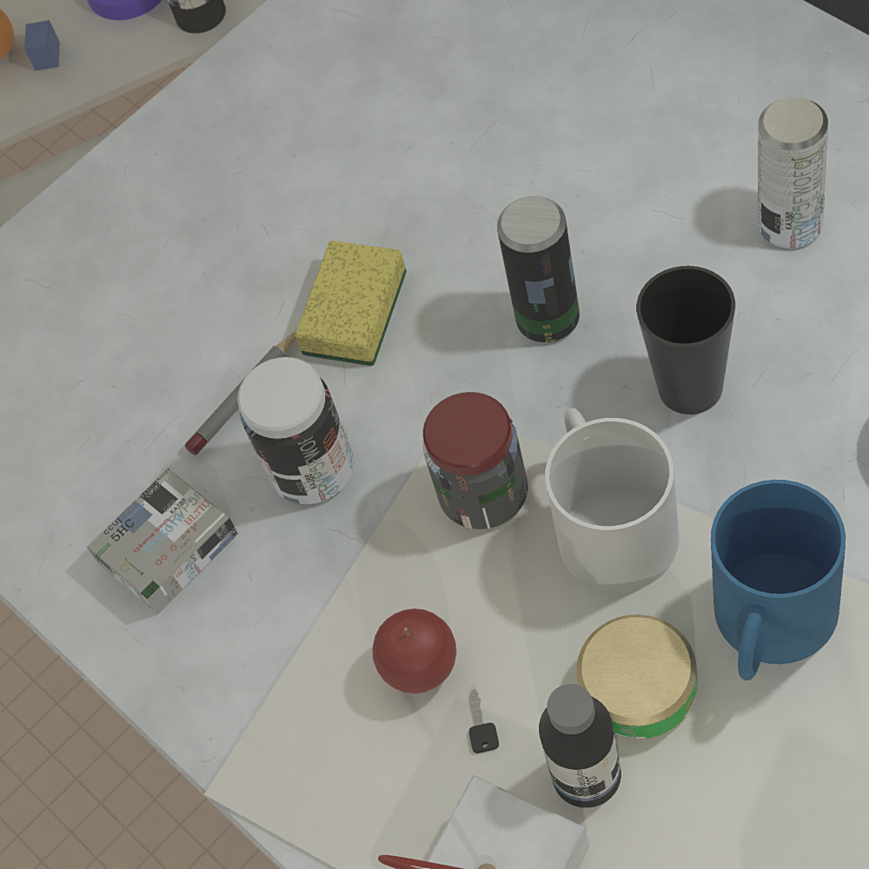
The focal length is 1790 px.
Estimate how far from the lens the jar at (474, 461) is. Answer in metres.
~1.3 meters

Estimate how far from the lens the can at (792, 171) is. Answer in metres.
~1.4 meters

Estimate how far from the lens the surface at (727, 485) is. Answer in metres.
~1.4 meters

Estimate how far from the lens the mug at (613, 493) is. Answer in metres.
~1.4 meters

Estimate how far from the lens the surface at (428, 460) is. Answer in metres.
~1.3 meters

Estimate how far from the lens the surface at (575, 63) is. Answer in metres.
~1.6 meters

